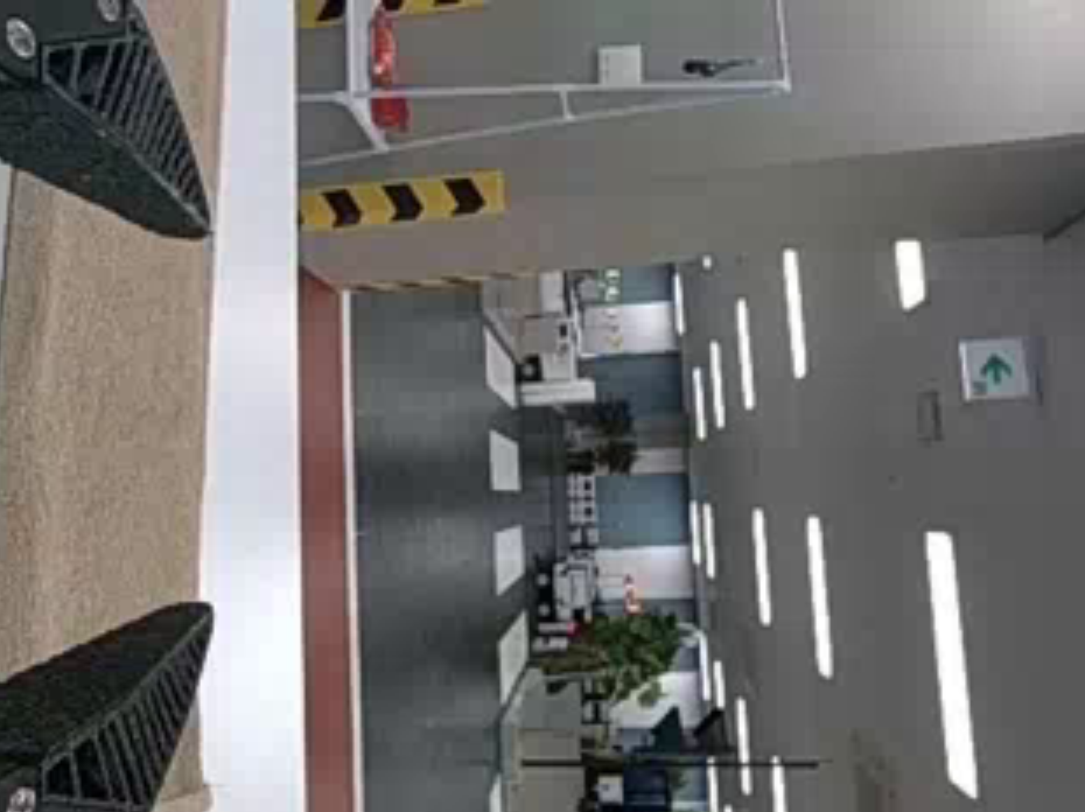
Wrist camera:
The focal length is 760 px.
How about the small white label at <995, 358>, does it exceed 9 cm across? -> Yes.
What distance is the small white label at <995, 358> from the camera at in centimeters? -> Depth: 283 cm.
